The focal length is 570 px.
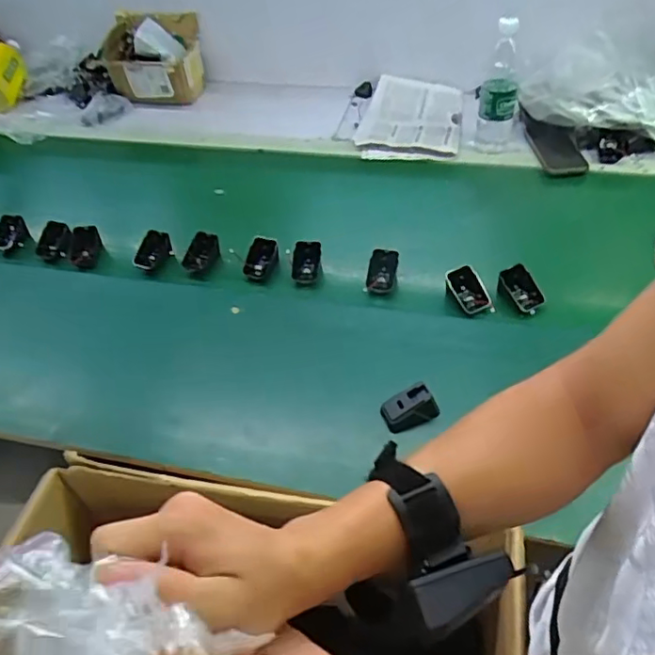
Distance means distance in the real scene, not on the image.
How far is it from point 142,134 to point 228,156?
22.7 cm

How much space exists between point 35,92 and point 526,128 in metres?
1.100

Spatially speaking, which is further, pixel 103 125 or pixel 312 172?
pixel 103 125

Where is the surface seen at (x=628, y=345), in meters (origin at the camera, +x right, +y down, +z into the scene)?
(0.182, 0.011, 0.345)

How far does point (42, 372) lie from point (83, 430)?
125mm

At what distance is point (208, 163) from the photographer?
44.25 inches

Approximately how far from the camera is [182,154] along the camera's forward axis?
44.52 inches

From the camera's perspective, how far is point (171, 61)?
1174 mm

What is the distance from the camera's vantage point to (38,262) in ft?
3.171

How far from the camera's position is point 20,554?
0.257 m

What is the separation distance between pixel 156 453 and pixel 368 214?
544mm

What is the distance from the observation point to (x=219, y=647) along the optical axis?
10.51 inches

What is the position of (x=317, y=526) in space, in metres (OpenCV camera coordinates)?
(-0.006, 0.118, 0.338)

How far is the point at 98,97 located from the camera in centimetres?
126.1

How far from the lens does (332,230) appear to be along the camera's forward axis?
1039 mm

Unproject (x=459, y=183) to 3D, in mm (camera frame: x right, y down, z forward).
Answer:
(246, -269, 1060)

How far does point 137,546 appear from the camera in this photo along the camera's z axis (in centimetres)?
27.9

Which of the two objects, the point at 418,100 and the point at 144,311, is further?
the point at 418,100

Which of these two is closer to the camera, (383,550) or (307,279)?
(383,550)

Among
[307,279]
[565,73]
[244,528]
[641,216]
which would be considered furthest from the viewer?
[641,216]

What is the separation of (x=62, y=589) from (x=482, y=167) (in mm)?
1012

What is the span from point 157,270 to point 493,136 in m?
0.686

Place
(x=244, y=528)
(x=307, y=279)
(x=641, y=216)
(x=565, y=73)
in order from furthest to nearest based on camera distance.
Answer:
(x=641, y=216), (x=565, y=73), (x=307, y=279), (x=244, y=528)
